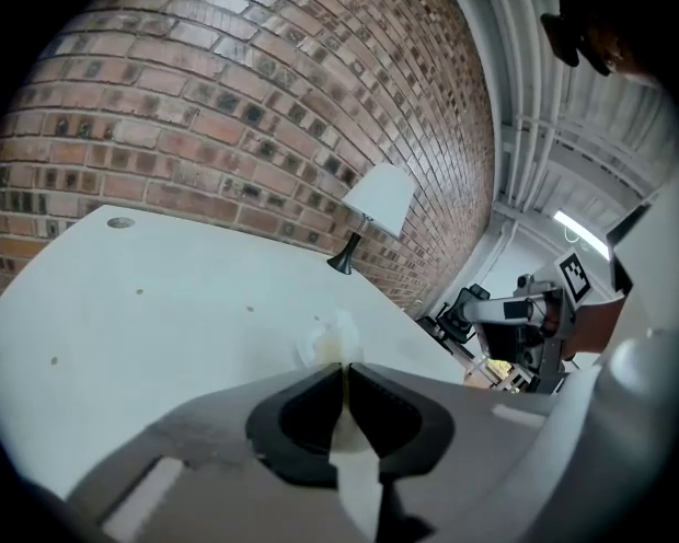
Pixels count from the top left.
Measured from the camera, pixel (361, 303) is 16.3 in away.
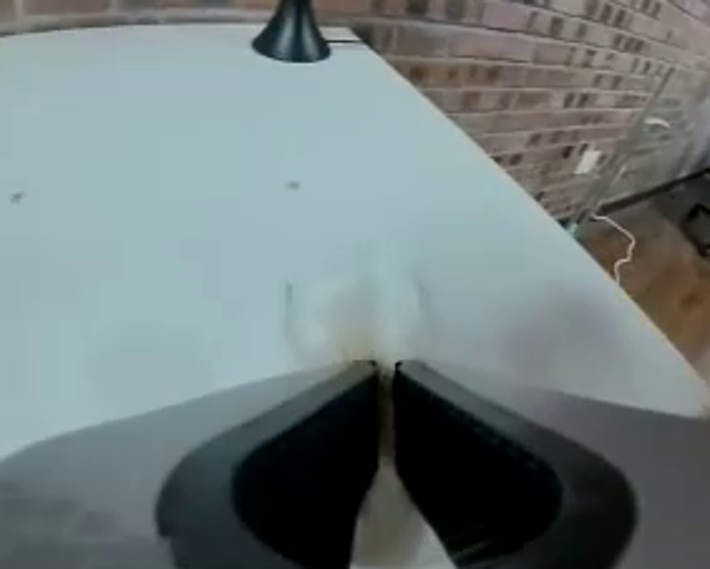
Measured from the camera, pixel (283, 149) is 10.7 in away.
